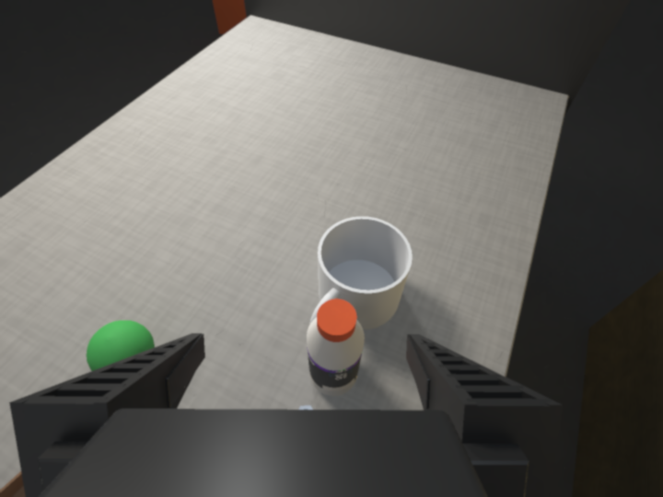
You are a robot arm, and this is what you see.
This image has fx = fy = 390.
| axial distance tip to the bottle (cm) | 14.7 |
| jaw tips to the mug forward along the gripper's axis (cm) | 31.4 |
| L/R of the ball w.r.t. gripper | left |
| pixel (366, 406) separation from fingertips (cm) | 25.9 |
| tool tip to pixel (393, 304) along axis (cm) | 24.4 |
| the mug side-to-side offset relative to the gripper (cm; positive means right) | 4.6 |
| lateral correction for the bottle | right |
